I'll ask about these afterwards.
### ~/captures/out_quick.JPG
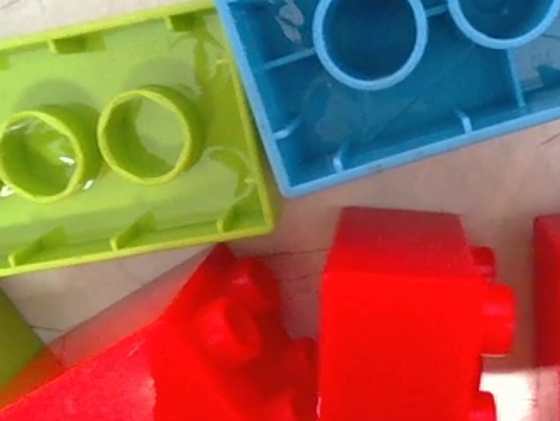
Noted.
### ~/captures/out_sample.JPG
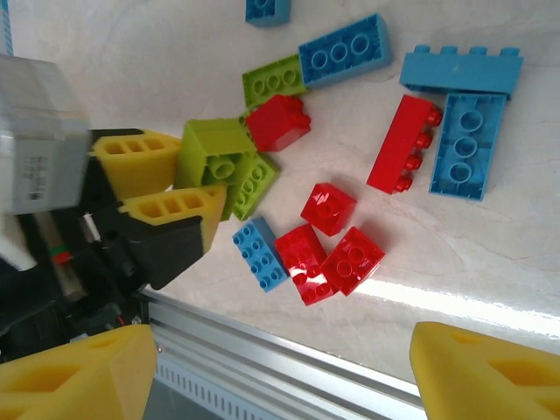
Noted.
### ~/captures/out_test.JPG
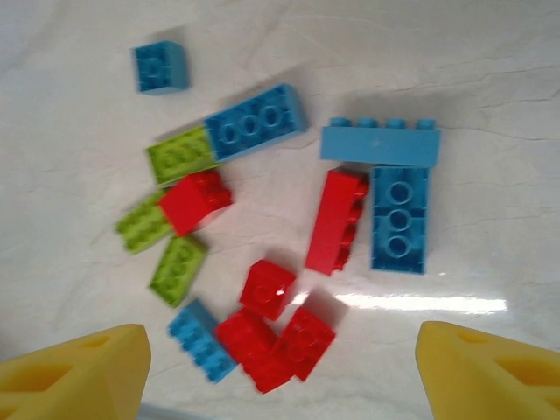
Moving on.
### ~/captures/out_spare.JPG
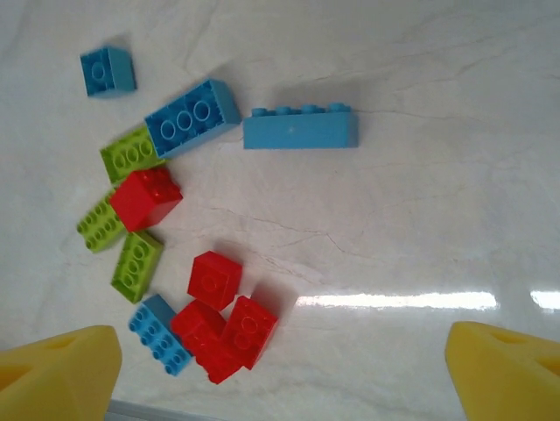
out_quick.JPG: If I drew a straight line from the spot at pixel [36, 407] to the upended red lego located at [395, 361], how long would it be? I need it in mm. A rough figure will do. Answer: About 46mm, straight-line.
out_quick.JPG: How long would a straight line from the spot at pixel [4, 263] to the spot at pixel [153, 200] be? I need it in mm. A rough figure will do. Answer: I get 24mm.
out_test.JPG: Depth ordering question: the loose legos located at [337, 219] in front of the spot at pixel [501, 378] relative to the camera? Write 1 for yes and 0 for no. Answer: 0
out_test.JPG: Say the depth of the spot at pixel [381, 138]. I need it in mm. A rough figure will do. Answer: The spot at pixel [381, 138] sits about 186mm away.
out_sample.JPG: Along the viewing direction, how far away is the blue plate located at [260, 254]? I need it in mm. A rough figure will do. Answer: Roughly 318mm.
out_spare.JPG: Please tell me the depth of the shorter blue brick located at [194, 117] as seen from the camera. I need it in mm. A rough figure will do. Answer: Roughly 233mm from the viewpoint.
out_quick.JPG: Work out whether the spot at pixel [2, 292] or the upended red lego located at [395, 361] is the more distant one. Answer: The spot at pixel [2, 292], by depth.
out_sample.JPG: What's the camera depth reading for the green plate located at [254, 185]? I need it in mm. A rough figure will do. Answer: Approximately 321mm.
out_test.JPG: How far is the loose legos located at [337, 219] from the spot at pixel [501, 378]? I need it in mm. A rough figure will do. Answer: Around 145mm.
